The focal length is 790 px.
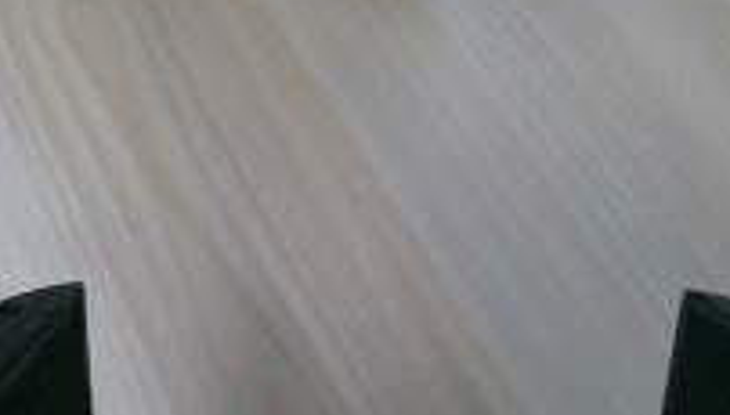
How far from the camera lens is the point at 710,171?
0.519 feet

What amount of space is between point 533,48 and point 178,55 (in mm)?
73

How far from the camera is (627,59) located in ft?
0.543

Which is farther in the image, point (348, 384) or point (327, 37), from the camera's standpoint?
point (327, 37)

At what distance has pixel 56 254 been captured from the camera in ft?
0.496

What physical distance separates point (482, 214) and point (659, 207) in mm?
34

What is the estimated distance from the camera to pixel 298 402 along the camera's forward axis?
0.469 ft

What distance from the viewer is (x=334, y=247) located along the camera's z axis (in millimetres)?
153

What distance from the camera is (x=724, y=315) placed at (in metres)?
0.089

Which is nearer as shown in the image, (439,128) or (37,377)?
(37,377)

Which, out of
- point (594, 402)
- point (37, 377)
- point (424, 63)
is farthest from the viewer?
point (424, 63)

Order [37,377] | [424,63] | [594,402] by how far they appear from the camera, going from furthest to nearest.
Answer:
[424,63] > [594,402] > [37,377]

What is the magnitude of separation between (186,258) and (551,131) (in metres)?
0.076

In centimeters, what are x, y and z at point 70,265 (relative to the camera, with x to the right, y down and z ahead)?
(-5.8, 1.1, 15.1)

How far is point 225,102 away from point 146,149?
0.019 m

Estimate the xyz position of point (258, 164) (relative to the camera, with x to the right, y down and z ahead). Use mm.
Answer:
(-22, -9, 158)

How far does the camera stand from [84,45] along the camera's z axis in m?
0.166

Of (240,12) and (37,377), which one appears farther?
(240,12)

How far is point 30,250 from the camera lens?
0.151 meters

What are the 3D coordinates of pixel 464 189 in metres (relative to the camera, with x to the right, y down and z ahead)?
(0.019, -0.003, 0.157)

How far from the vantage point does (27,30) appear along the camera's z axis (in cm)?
16.7

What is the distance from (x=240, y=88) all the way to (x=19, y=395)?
0.330 feet
